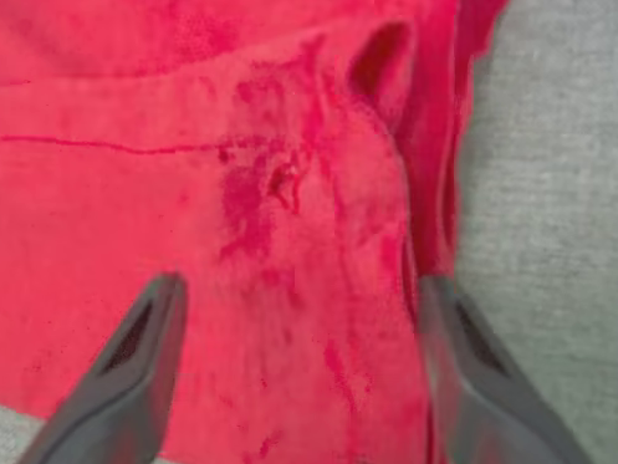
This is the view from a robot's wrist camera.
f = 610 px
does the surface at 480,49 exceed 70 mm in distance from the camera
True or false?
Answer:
True
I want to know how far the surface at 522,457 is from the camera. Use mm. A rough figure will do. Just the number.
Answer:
73
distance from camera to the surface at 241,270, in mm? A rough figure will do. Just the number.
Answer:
130
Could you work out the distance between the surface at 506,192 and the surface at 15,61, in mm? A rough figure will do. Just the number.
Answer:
123
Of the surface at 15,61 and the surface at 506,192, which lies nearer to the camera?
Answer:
surface at 506,192
